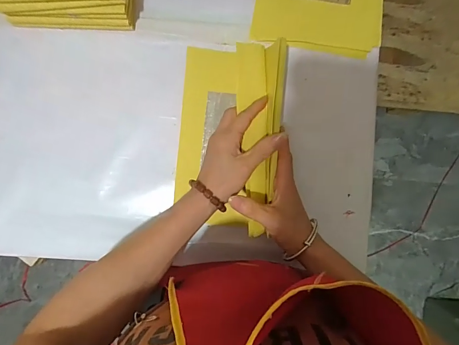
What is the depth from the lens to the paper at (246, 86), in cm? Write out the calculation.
Edges: (238, 43), (222, 224)
True size across the line of sight ≈ 22.0 cm
Apparent size = √((238 − 222)² + (224 − 43)²) = 182 px
Focal length ≈ 330 px
Depth = focal length × true size ÷ apparent size = 330 × 22.0 ÷ 182 = 39.9 cm
